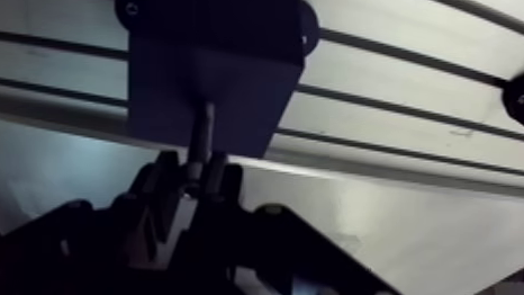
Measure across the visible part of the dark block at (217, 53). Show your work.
True size ~ 7.3 cm
Endpoints: (129, 40), (303, 66)
Size in the image = sqrt((303 - 129)**2 + (66 - 40)**2) = 176 px
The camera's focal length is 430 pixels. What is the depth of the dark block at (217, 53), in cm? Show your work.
Distance from the camera = focal length * true size / size in the image = 430 * 7.3 / 176 = 17.8 cm
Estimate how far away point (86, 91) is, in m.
0.296
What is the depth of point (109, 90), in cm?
29.4
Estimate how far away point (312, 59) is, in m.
0.271
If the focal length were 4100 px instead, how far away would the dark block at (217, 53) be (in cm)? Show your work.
Distance from the camera = focal length * true size / size in the image = 4100 * 7.3 / 176 = 170.1 cm
